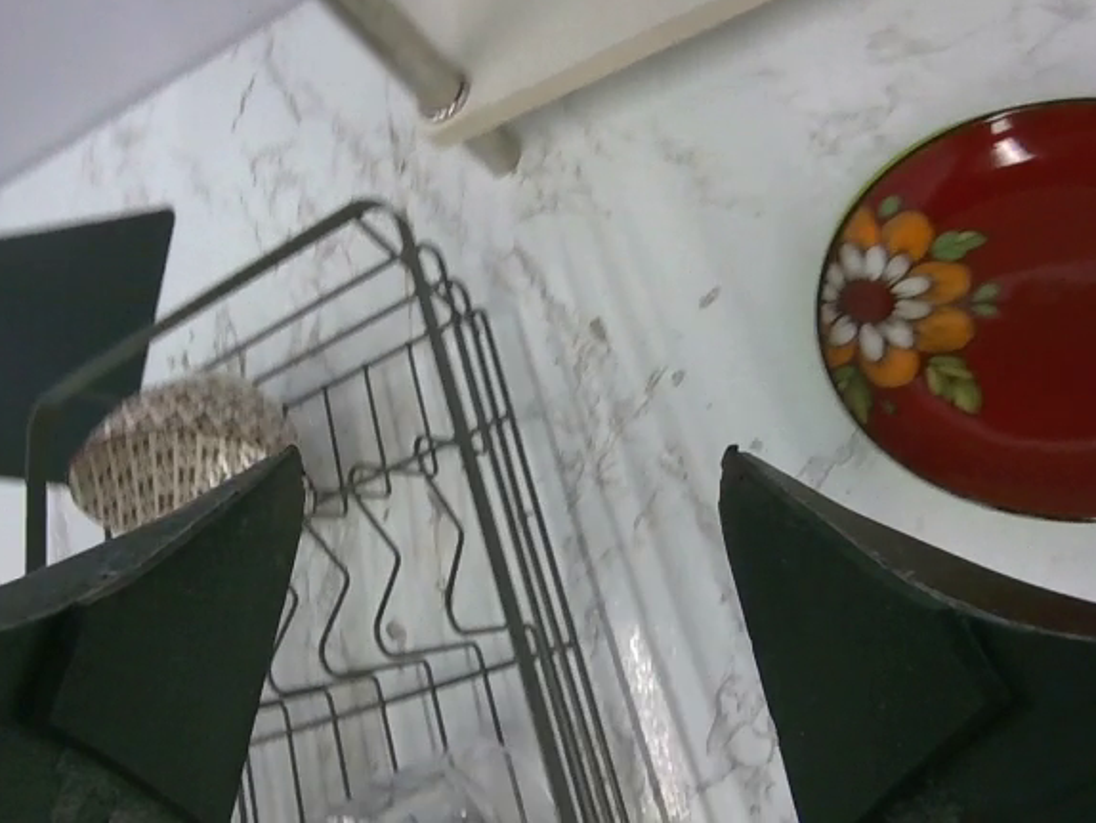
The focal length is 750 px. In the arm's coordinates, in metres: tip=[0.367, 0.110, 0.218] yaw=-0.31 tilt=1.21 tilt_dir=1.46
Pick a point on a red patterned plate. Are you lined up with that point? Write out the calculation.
Red patterned plate: pixel (991, 308)
Spot straight below the gripper: (739, 534)
Gap right in the picture ≈ 0.107 m
Gap up in the picture ≈ 0.078 m
Picture right, in the arm's axes = (cos(yaw), sin(yaw)) = (cos(-0.31), sin(-0.31)) = (0.952, -0.305)
Picture up, in the arm's axes = (-sin(yaw), cos(yaw)) = (0.305, 0.952)
Move = gap right * picture right + gap up * picture up = 0.107 * (0.952, -0.305) + 0.078 * (0.305, 0.952) = (0.126, 0.042) m
Goal = tip + move = (0.367, 0.110) + (0.126, 0.042) = (0.493, 0.152) m
Length of the move = sqrt(0.126^2 + 0.042^2) = 0.133 m
Lined up (within 0.02 m)? 0.133 >= 0.02, so no
